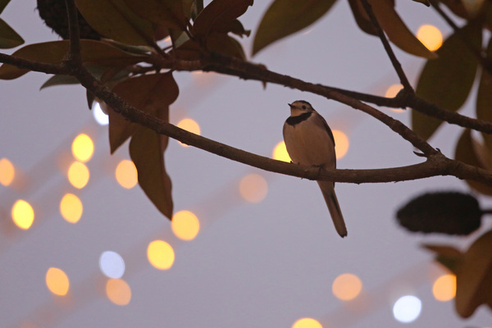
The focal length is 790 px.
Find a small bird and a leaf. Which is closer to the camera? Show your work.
Small bird: at (314, 151), depth: about 93.2 cm
Leaf: at (448, 78), depth: about 83.1 cm
Compare the depths: 83.1 < 93.2
Closer: leaf
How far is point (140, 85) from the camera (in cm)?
74.3
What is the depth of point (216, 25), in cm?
70.9
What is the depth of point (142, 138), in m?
0.80
